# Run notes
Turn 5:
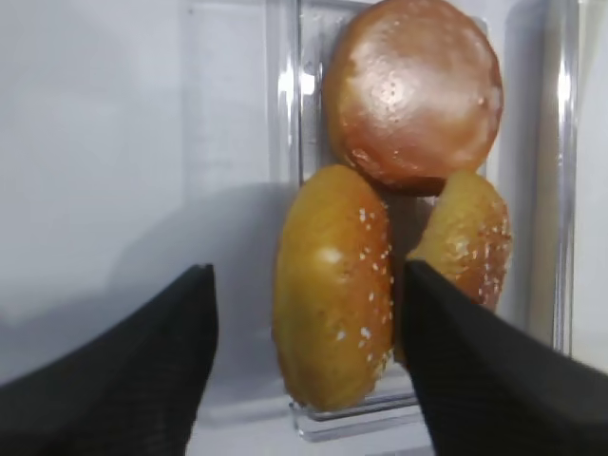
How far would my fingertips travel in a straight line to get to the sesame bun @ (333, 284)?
0.023m.
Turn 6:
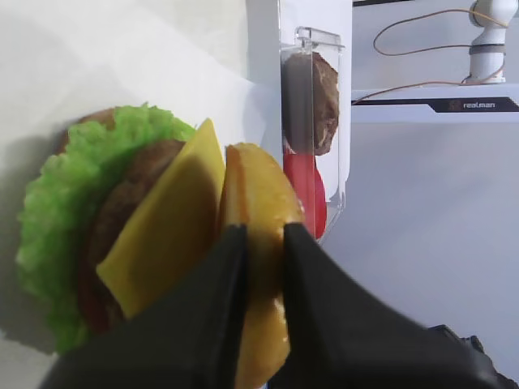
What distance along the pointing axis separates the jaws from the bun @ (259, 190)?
0.013m.
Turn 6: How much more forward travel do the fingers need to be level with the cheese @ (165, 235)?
0.017m.
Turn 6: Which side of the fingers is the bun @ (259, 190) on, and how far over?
0.001m left.
